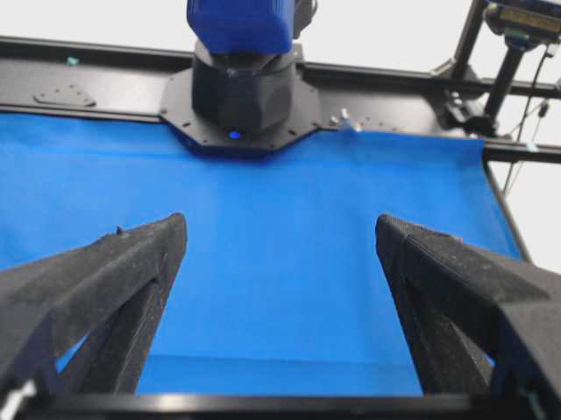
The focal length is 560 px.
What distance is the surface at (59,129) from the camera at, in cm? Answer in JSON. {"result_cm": 66.6}
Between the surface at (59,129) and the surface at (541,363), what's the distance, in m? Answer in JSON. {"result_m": 0.660}
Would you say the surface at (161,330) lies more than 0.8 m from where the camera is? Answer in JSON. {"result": false}
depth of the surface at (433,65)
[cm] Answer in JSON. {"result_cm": 87.2}
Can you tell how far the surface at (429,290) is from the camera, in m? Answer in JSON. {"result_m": 0.121}
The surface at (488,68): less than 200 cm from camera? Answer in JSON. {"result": true}
